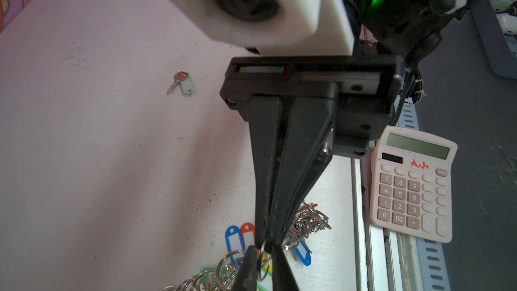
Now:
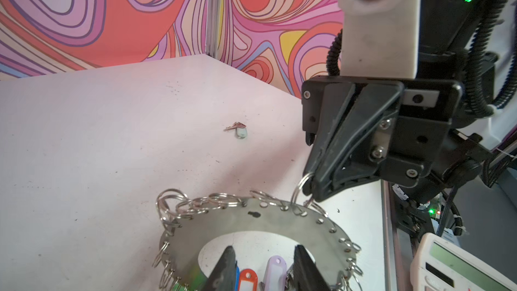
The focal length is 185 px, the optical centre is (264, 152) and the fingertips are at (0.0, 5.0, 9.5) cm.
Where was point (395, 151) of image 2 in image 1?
[342, 133]
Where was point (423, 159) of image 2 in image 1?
[368, 138]
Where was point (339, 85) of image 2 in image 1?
[264, 103]
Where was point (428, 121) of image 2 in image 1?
[368, 115]
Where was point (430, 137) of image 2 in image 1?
[372, 125]
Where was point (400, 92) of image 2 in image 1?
[332, 111]
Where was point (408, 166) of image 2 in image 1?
[355, 149]
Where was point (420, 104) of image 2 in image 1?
[360, 92]
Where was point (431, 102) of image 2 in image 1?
[372, 89]
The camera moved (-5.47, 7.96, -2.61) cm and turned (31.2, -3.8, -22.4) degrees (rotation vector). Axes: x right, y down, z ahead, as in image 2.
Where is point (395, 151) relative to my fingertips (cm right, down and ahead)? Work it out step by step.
Same point in image 1: (342, 133)
Lens distortion: small
With the camera's turn undone = (342, 133) rotated by (-31.2, 3.8, 22.4) degrees = (350, 281)
Shift in y = 281 − 151 = 130 px
Pixels from centre = 281 − 152 = 129 px
Depth = (focal length × move down − pixels from centre × move ahead) / shift = (185 × 7.96 − 129 × (-2.61)) / 130 = (1472.6 − (-336.69)) / 130 = 1809.29 / 130 = 13.9 cm
Right of the camera = (x − centre x) × depth / focal length = (395 − 264) × 13.9 / 185 = 9.8 cm
Down from the camera = (y − centre y) × depth / focal length = (151 − 152) × 13.9 / 185 = -0.1 cm
From the fingertips = (right, down, depth) − fingertips = (9.8, -0.1, 13.9) − (0.0, 5.0, 9.5) = (9.8, -5.1, 4.4) cm
Would closing now pinch that exact spot? no
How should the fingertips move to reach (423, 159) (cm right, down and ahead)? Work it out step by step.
Same point in image 1: (368, 138)
Lens distortion: small
With the camera's turn undone = (368, 138) rotated by (-31.2, 3.8, 22.4) degrees = (381, 303)
Shift in y = 303 − 159 = 144 px
Pixels from centre = 303 − 152 = 151 px
Depth = (focal length × move down − pixels from centre × move ahead) / shift = (185 × 7.96 − 151 × (-2.61)) / 144 = (1472.6 − (-394.11)) / 144 = 1866.71 / 144 = 13.0 cm
Right of the camera = (x − centre x) × depth / focal length = (423 − 264) × 13.0 / 185 = 11.2 cm
Down from the camera = (y − centre y) × depth / focal length = (159 − 152) × 13.0 / 185 = 0.5 cm
From the fingertips = (right, down, depth) − fingertips = (11.2, 0.5, 13.0) − (0.0, 5.0, 9.5) = (11.2, -4.5, 3.5) cm
Would closing now pinch that exact spot? no
